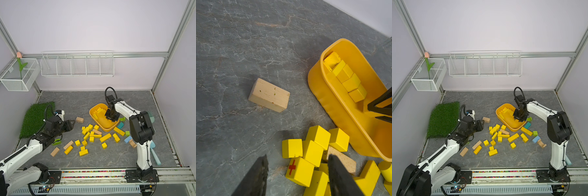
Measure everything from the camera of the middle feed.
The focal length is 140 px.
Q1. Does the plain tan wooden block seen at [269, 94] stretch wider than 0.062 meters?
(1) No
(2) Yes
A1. 1

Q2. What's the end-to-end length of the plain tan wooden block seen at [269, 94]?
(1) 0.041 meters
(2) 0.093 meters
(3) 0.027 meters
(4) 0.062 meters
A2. 4

